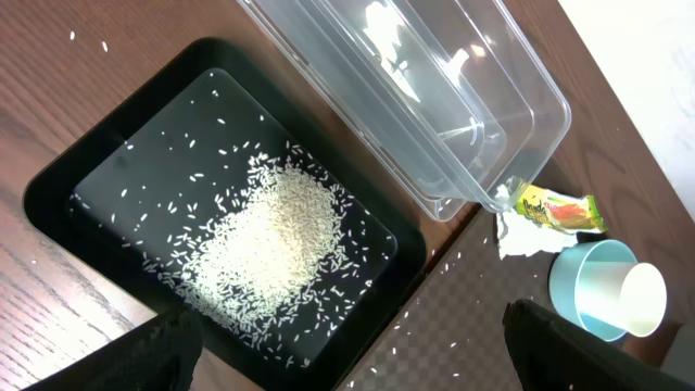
**Ignoring left-right and up-down, how far ahead of the fingers along the gripper's pointing direction is the black tray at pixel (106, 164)?**
about 185 millimetres

**Would you say the black tray is left or right of the gripper?**
left

